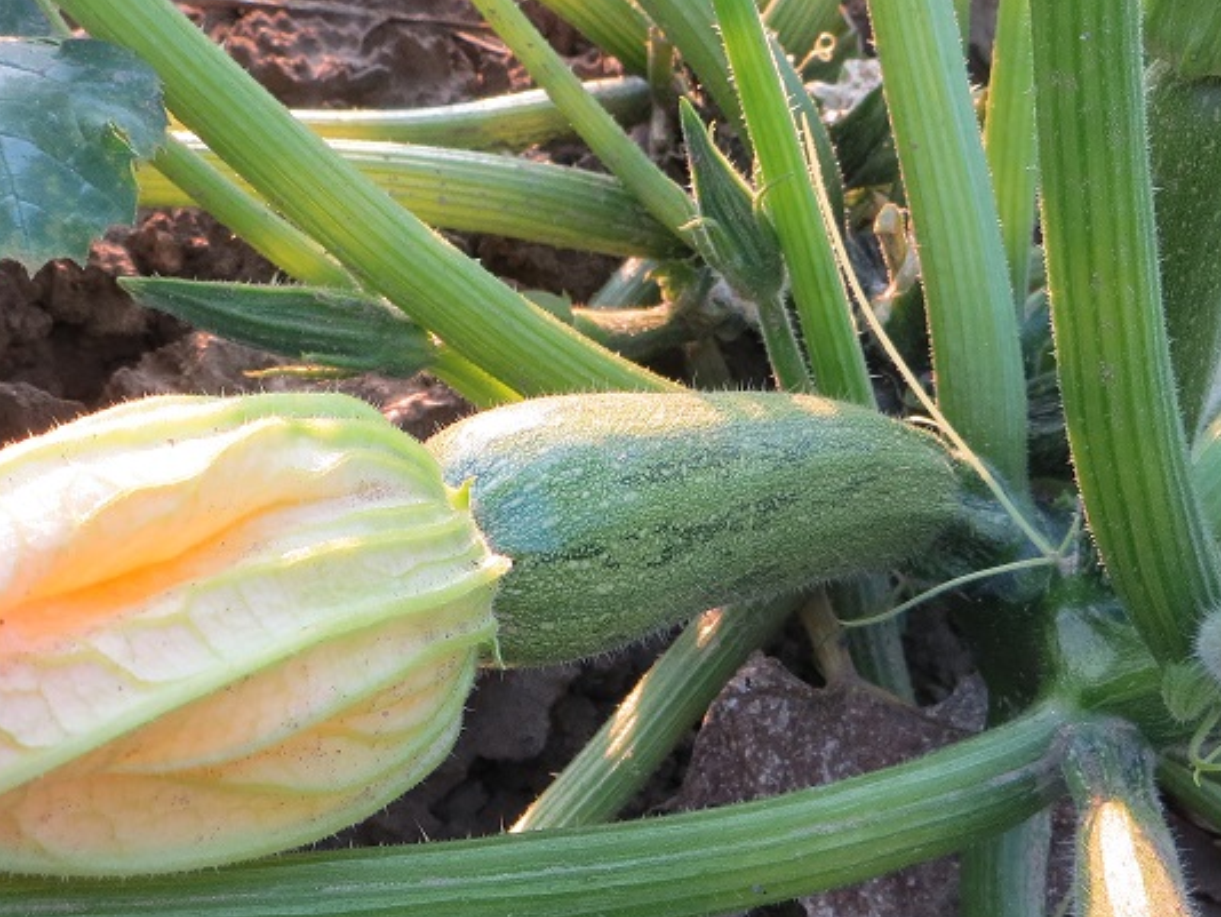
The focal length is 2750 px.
Planning a pinch grasp on the green zucchini fruit at pixel column 691, row 508: how wide is it?
A) 1.4 centimeters
B) 3.1 centimeters
Answer:
B
Kindly provide the distance between the small zucchini with flower at pixel column 216, row 634 and the green zucchini fruit at pixel column 691, row 508.
A) 9.2 centimeters
B) 16.1 centimeters
Answer:
A
Need depth of the green zucchini fruit at pixel column 691, row 508 from the camera.
A) 38.7 centimeters
B) 26.8 centimeters
C) 56.1 centimeters
Answer:
A
